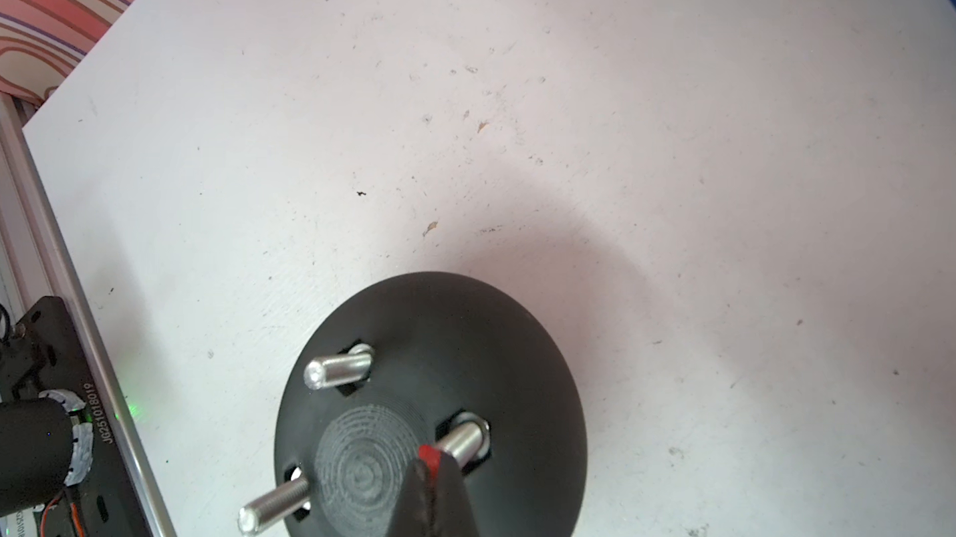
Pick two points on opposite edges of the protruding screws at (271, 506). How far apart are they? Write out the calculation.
Real size ≈ 2.2 cm
Opposite edges: (239, 526), (310, 483)
Size in pixels = √((310 - 239)² + (526 - 483)²) = 83 px
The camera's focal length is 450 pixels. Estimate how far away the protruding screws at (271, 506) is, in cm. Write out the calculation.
Depth = focal length × real size / size in pixels = 450 × 2.2 / 83 = 11.9 cm
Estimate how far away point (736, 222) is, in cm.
21.8
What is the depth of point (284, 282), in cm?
28.6
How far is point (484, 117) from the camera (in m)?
0.27
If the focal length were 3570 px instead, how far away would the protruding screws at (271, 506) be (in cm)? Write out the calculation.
Depth = focal length × real size / size in pixels = 3570 × 2.2 / 83 = 94.6 cm
